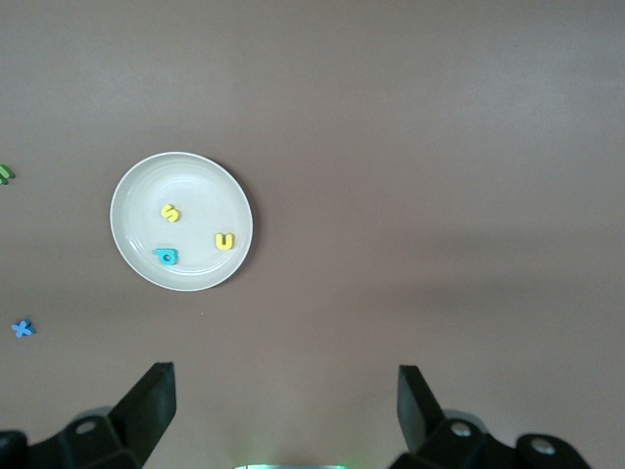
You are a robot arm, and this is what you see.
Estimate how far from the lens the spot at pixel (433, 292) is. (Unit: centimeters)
about 57.7 centimeters
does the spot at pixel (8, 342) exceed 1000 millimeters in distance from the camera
no
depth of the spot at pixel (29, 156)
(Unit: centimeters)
about 53.1 centimeters
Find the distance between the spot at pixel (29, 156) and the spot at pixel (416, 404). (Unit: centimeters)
about 61.8 centimeters
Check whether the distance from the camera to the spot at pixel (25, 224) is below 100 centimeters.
yes
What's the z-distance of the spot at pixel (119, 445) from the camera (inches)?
about 4.1 inches
